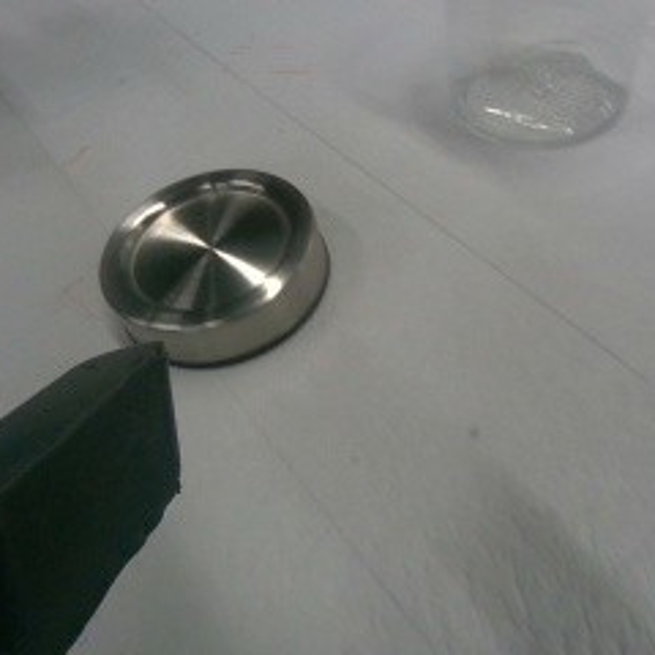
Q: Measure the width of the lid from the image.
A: Just about 68 millimeters.
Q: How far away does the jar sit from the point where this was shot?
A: 256 millimeters.
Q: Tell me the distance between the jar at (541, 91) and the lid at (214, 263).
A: 160 millimeters
